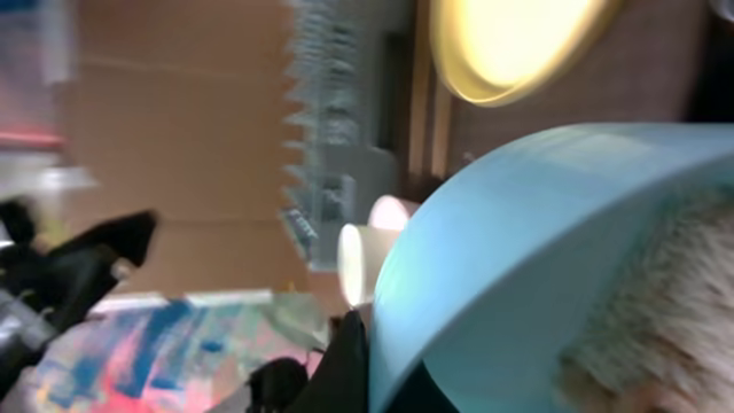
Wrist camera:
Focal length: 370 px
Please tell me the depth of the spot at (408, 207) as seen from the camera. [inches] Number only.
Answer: 13.4
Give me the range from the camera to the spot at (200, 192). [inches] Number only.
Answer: 38.1
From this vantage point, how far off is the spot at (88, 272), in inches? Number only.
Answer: 12.0
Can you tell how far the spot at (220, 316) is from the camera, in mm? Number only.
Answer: 1086
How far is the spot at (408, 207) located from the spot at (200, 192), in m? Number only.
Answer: 0.783
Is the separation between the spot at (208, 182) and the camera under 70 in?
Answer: yep
